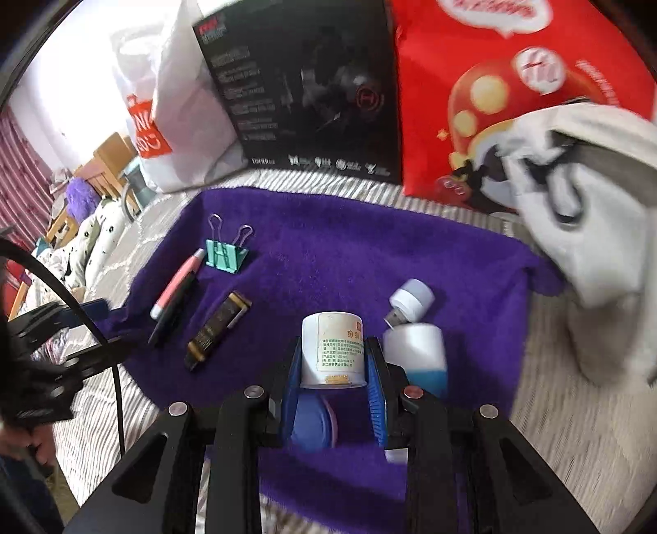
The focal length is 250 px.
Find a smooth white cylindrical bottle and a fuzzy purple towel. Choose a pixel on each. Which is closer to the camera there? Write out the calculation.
Smooth white cylindrical bottle: pixel (333, 349), depth ≈ 10.1 cm
Fuzzy purple towel: pixel (349, 254), depth ≈ 20.7 cm
Compare the depths: 10.1 < 20.7
Answer: smooth white cylindrical bottle
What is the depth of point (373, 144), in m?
0.22
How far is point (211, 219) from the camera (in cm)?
25.6
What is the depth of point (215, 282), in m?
0.22
